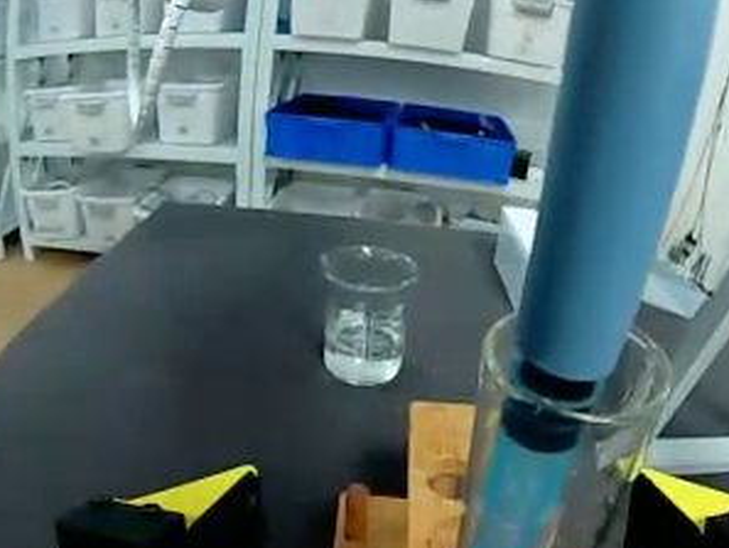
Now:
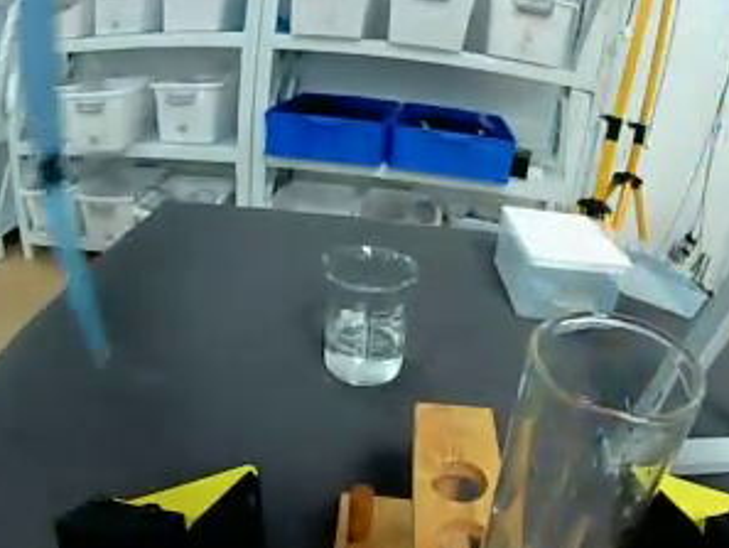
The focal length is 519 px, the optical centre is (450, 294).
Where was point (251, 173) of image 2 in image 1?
[251, 174]
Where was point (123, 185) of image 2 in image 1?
[124, 186]
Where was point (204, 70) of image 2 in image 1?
[205, 70]
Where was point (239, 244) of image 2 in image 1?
[238, 245]
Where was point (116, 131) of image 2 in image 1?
[117, 132]
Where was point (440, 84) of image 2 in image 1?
[440, 85]
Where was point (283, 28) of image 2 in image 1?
[283, 29]
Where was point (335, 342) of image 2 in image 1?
[334, 342]
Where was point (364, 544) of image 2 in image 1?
[360, 543]
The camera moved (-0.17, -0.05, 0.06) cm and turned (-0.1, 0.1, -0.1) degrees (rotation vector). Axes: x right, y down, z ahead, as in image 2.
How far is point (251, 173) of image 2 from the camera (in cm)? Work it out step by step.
Match in image 1: (251, 174)
Lens distortion: too large to triangulate
Depth ≈ 172.7 cm
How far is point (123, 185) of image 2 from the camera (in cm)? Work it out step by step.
Match in image 1: (124, 186)
Lens distortion: too large to triangulate
Depth ≈ 177.3 cm
